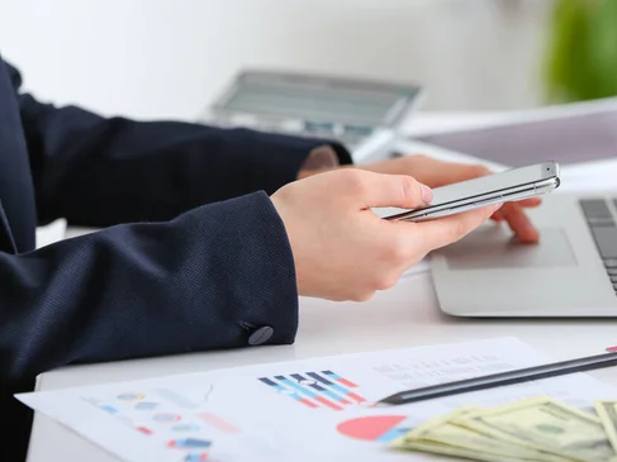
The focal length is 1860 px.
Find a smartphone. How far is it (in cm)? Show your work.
Location: (483, 193)
Edge pixels: (379, 215), (559, 172)
Size in pixels = sqrt((559 - 379)**2 + (215 - 172)**2) = 185 px
True size ~ 12.8 cm
Depth = focal length * true size / size in pixels = 1860 * 12.8 / 185 = 128.7 cm
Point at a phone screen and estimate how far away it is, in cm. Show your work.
Location: (482, 186)
Edge pixels: (375, 213), (558, 167)
Size in pixels = sqrt((558 - 375)**2 + (213 - 167)**2) = 189 px
True size ~ 13.0 cm
Depth = focal length * true size / size in pixels = 1860 * 13.0 / 189 = 127.9 cm
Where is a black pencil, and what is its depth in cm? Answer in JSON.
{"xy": [515, 377], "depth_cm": 118.3}
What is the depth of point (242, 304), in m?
1.270
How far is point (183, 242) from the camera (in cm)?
127.5
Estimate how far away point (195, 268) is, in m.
1.265
